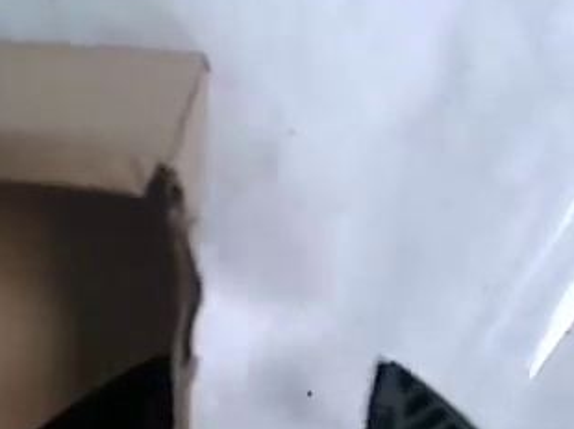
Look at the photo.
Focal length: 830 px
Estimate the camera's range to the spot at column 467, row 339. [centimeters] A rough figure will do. approximately 14 centimeters
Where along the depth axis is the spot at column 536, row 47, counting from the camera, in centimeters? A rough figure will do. approximately 13 centimeters
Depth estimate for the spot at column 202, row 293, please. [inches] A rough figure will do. approximately 5 inches
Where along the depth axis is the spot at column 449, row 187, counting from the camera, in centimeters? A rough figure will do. approximately 13 centimeters
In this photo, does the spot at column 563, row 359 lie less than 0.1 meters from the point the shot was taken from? no
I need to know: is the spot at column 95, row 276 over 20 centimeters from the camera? no
